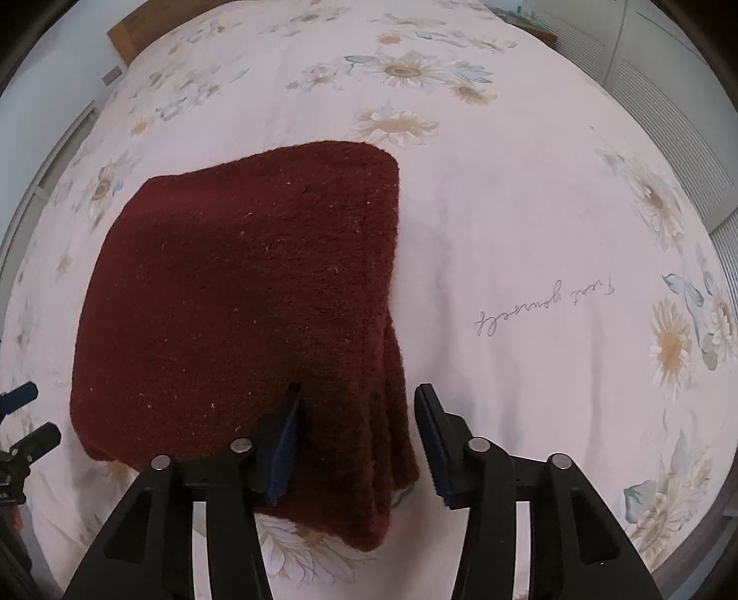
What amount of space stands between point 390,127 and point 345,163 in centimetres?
14.3

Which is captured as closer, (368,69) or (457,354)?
(457,354)

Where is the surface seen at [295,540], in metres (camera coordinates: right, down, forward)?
(-0.048, 0.159, 0.148)

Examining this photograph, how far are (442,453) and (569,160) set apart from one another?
1.014 feet

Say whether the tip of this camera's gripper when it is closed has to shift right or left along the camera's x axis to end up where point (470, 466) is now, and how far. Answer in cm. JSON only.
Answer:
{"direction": "right", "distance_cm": 2.9}

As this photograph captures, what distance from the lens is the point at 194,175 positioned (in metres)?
0.18

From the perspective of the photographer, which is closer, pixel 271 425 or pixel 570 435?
pixel 271 425

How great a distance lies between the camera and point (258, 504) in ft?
0.19

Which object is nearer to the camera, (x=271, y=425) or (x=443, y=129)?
(x=271, y=425)

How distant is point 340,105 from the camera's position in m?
0.27

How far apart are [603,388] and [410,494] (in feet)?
0.52

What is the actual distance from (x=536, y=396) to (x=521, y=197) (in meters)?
0.16

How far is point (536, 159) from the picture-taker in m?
0.21

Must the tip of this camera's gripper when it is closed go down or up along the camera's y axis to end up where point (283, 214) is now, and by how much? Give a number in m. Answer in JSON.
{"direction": "up", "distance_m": 0.089}

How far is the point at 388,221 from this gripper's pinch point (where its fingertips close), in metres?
0.08

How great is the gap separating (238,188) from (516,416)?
230 millimetres

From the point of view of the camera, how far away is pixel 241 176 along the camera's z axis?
6.30 inches

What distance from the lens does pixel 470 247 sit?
19.1 cm

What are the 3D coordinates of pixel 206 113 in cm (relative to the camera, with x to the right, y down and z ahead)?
(-25.4, -32.2, 32.1)

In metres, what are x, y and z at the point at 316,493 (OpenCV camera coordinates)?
(-0.021, 0.081, 0.108)

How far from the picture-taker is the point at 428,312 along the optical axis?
182mm

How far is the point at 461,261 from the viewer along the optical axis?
0.619 feet

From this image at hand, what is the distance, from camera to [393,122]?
0.24 meters

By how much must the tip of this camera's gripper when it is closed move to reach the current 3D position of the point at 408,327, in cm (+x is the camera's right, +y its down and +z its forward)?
(2.7, -2.7, 5.2)

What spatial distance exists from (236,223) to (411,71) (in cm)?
34.7

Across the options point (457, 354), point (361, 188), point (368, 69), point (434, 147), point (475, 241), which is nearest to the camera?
point (361, 188)

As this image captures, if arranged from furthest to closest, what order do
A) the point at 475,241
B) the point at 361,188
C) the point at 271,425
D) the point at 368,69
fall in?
the point at 368,69
the point at 475,241
the point at 361,188
the point at 271,425
